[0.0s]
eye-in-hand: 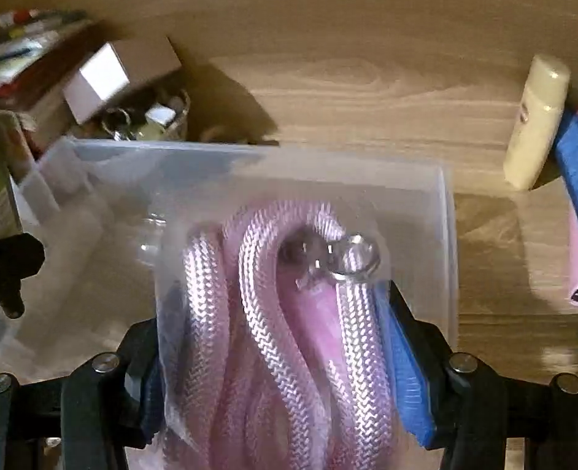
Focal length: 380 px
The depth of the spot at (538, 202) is 24cm.
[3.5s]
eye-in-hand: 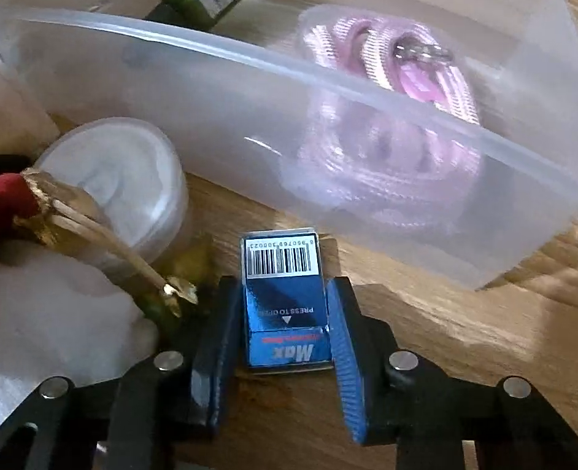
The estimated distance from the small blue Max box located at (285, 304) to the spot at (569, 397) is 12cm.
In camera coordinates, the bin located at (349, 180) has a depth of 11cm.
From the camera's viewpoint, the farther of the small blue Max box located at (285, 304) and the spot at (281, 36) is the spot at (281, 36).
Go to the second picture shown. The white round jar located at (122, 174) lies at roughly 12cm from the camera.
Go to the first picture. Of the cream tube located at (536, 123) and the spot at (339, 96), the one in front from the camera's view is the cream tube located at (536, 123).
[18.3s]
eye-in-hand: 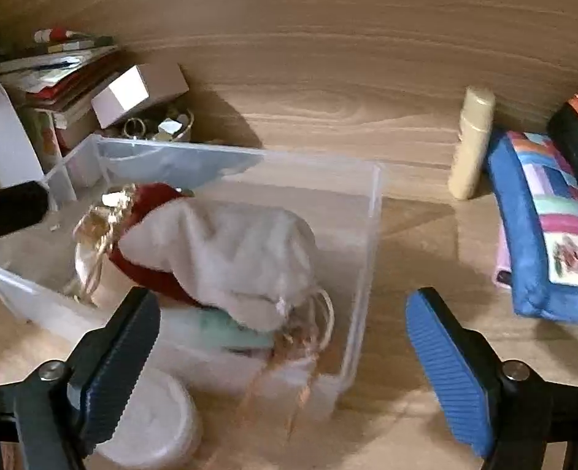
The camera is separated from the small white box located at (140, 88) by 30cm.
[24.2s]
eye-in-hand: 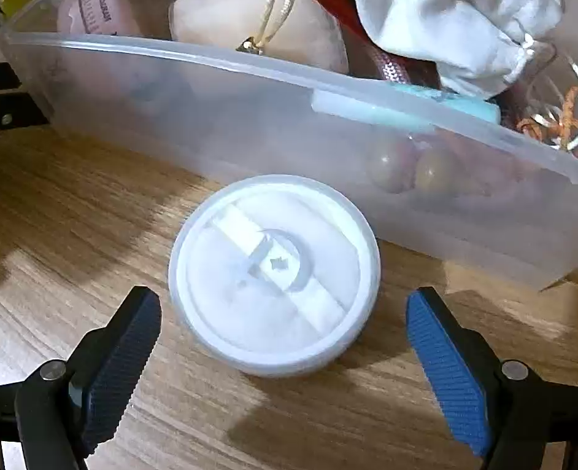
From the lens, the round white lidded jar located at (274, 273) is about 11cm away.
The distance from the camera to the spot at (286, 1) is 12cm.
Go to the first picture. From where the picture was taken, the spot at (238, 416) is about 10cm away.
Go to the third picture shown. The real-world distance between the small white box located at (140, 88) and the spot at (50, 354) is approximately 23cm.
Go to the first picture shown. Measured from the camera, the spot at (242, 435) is 9cm away.
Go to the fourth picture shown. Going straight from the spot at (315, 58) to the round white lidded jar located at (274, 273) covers 9cm.
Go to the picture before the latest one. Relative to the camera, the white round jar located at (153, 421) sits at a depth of 17cm.
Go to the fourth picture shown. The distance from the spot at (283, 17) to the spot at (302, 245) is 8cm.
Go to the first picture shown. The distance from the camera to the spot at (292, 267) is 12cm.
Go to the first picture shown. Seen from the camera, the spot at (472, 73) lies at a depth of 24cm.
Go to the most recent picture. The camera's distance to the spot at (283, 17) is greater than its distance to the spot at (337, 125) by 3cm.
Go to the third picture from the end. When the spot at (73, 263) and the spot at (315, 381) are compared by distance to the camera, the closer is the spot at (73, 263).
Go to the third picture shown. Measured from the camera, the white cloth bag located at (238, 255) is 16cm away.
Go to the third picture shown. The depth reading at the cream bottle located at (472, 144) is 28cm.
